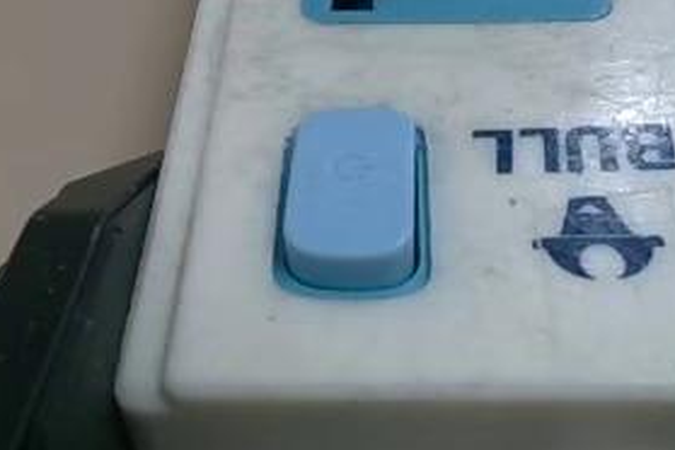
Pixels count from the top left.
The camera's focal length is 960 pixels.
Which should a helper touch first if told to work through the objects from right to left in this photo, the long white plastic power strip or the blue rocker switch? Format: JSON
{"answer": "the long white plastic power strip"}

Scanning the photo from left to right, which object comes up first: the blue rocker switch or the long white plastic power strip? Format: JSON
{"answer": "the blue rocker switch"}

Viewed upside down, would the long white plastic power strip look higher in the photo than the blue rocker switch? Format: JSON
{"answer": "yes"}

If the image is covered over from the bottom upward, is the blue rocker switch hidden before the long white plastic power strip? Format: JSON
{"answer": "no"}

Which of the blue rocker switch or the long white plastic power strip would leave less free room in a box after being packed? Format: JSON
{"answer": "the long white plastic power strip"}

